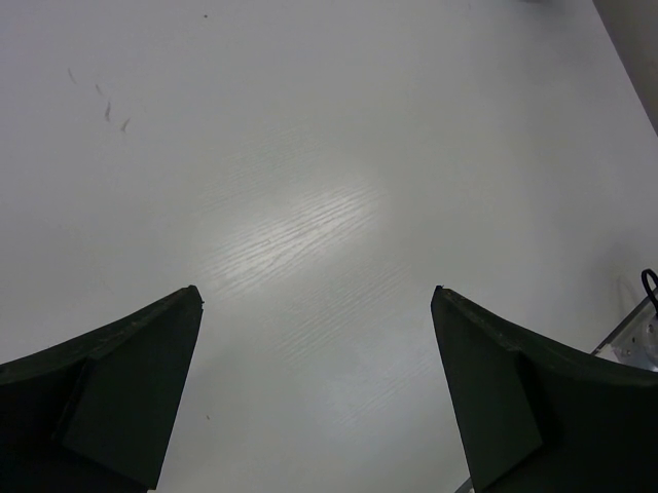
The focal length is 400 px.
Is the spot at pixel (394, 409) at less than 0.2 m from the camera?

No.

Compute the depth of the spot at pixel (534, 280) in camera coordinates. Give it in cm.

50.1

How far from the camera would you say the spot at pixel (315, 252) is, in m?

0.395

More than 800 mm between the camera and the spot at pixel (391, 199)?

No.

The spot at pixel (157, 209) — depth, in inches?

13.6

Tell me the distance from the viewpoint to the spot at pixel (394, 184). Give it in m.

0.444

